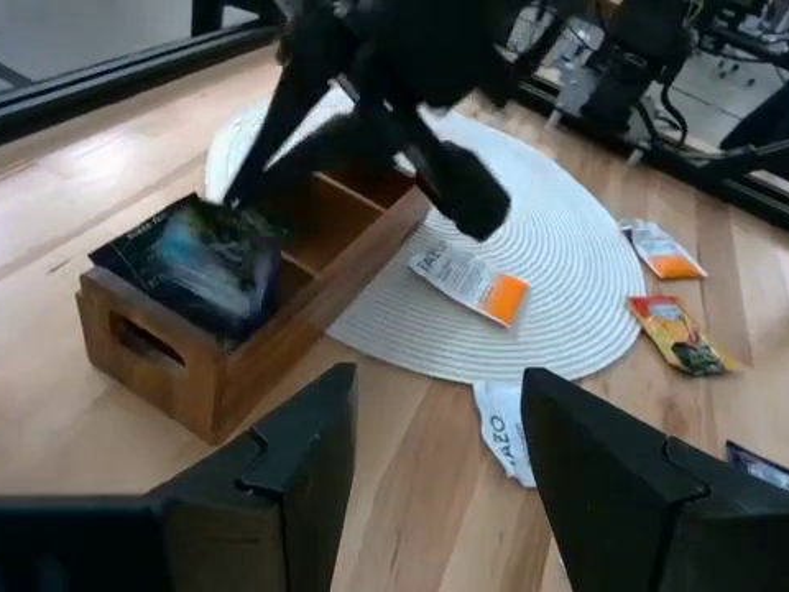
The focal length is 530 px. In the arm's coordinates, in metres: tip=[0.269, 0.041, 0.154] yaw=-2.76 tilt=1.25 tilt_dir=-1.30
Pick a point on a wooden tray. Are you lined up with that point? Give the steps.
Wooden tray: at (229, 356)
Where the gripper would land if lowered vertically: below the image
Offset right in the image ≈ -0.057 m
Offset up in the image ≈ 0.083 m
Image right, in the arm's axes = (cos(yaw), sin(yaw)) = (cos(-2.76), sin(-2.76)) = (-0.928, -0.372)
Image up, in the arm's axes = (-sin(yaw), cos(yaw)) = (0.372, -0.928)
Move = offset right × image right + offset up × image up = -0.057 × (-0.928, -0.372) + 0.083 × (0.372, -0.928) = (0.084, -0.056) m
Target = tip + move = (0.269, 0.041) + (0.084, -0.056) = (0.353, -0.015) m
Distance to move = √(0.084² + (-0.056)²) = 0.101 m
Lined up (within 0.02 m)? 0.101 ≥ 0.02, so no
